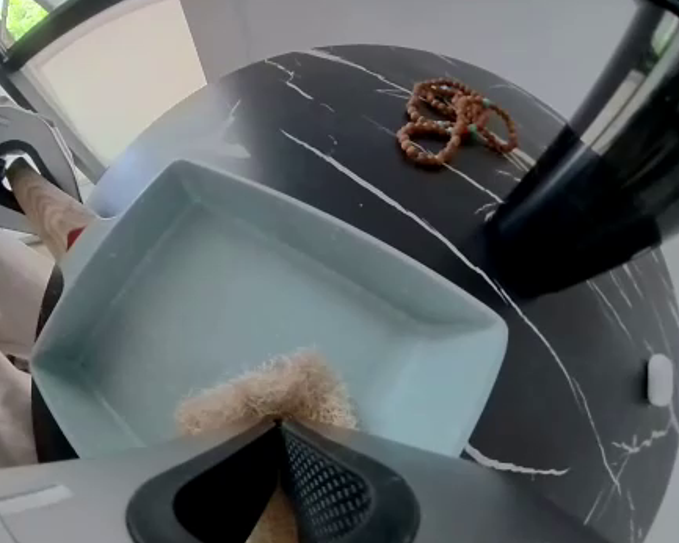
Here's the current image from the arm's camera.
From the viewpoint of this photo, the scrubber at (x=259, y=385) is 9.4 cm away.
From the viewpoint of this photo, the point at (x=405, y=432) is 10.4 cm away.
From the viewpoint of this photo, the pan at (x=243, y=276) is 12.7 cm away.
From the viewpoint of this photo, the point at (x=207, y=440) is 5.4 cm away.
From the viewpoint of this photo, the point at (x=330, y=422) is 8.9 cm away.
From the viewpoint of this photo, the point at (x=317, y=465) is 5.5 cm away.
